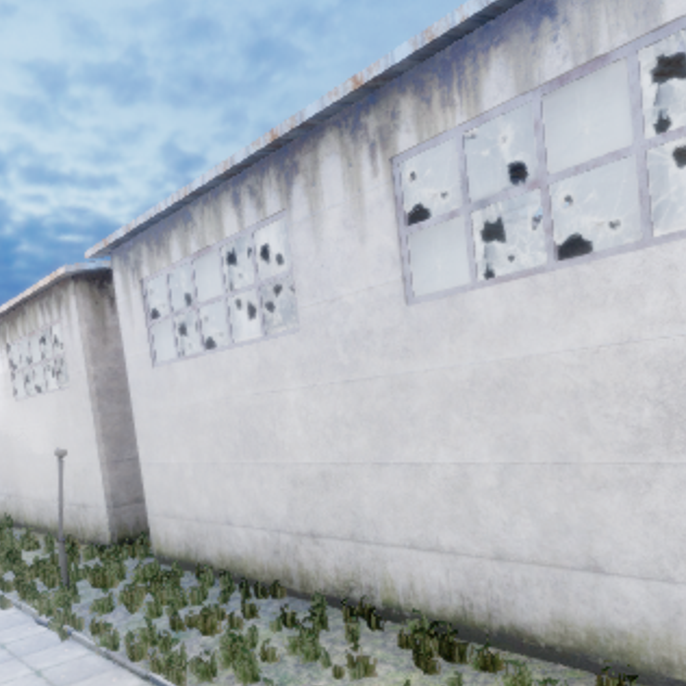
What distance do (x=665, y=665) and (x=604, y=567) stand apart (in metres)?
1.21

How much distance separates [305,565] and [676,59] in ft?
34.9

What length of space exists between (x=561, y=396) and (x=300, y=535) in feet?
19.0

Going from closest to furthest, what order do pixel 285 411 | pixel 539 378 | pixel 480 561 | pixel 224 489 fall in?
pixel 539 378, pixel 480 561, pixel 285 411, pixel 224 489

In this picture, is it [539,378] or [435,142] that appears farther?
[435,142]

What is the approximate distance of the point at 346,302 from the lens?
1134cm

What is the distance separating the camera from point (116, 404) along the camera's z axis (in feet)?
64.3

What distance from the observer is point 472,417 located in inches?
380

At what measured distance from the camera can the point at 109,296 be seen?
20.0m

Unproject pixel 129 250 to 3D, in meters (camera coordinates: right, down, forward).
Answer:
(-5.17, -2.11, 16.66)

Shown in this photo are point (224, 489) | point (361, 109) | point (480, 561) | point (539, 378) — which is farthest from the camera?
point (224, 489)

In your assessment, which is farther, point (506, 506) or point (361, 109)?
point (361, 109)

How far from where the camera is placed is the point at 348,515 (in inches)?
453

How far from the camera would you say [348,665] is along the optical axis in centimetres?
875

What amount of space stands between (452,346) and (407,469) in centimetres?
203

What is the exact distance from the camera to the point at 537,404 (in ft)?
29.4

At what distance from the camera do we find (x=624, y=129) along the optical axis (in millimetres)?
16754

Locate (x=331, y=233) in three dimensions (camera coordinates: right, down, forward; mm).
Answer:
(-260, -1647, 11537)

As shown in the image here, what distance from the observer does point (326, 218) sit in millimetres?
11593

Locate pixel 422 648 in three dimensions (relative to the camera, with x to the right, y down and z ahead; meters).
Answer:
(1.07, 4.20, 9.15)

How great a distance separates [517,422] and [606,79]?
23.5ft

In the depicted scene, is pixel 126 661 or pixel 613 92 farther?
pixel 613 92

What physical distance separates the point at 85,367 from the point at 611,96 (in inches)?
552
